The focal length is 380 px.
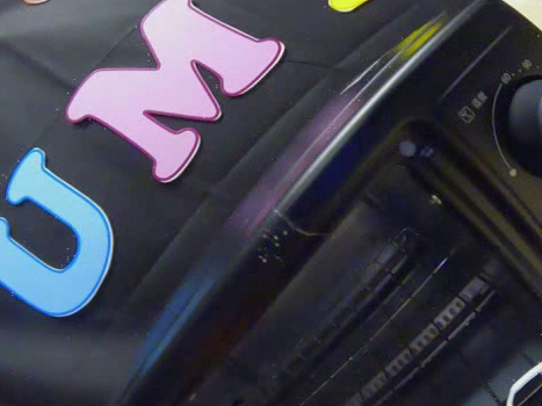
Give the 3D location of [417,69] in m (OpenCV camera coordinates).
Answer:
(0.036, -0.043, 0.090)

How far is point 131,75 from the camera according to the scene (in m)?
0.666

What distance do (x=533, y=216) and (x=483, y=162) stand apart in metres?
0.028

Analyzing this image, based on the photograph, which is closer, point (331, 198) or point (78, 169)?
point (331, 198)

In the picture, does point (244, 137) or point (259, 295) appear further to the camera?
point (244, 137)

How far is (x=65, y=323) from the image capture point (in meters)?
0.658

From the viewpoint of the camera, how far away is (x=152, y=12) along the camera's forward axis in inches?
25.96

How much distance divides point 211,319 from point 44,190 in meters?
0.723

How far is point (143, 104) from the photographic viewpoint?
2.205 ft

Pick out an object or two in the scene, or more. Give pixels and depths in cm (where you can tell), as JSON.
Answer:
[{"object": "black toaster oven", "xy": [434, 230]}, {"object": "black cloth wall", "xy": [17, 334], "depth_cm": 64.2}, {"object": "wire rack", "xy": [446, 357]}]

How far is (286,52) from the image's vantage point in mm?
672

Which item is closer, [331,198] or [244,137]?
[331,198]

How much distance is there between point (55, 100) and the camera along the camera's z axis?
0.661 m

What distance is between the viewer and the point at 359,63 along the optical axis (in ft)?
2.209

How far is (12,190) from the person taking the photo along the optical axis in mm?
661

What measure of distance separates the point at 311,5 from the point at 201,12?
21.2 centimetres

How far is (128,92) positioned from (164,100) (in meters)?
0.078

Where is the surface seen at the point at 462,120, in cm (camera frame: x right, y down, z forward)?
(5.1, -2.8, 9.3)
